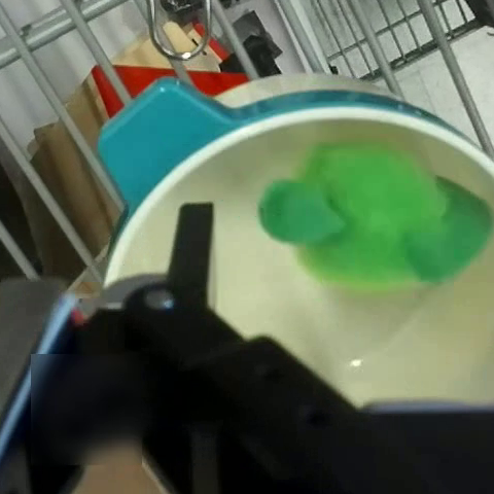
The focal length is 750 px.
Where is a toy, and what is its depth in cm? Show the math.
Pixel: (376, 205)
Endpoints: (296, 173), (456, 274)
Size in the image = sqrt((456 - 296)^2 + (274 - 173)^2) = 189 px
Actual size ≈ 5.4 cm
Distance = focal length * actual size / size in the image = 750 * 5.4 / 189 = 21.4 cm
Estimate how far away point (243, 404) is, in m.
0.089
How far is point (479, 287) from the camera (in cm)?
22.6
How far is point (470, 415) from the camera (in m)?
0.097
